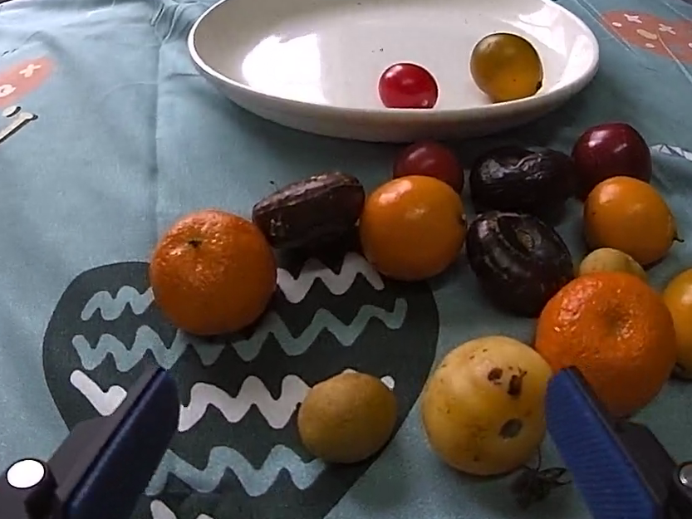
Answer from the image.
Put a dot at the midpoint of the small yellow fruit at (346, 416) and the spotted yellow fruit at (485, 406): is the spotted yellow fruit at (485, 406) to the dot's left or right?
right
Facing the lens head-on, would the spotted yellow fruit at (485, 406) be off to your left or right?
left
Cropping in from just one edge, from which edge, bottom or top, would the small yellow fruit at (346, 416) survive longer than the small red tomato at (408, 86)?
top
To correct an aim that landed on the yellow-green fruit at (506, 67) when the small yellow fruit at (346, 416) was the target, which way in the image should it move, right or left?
left
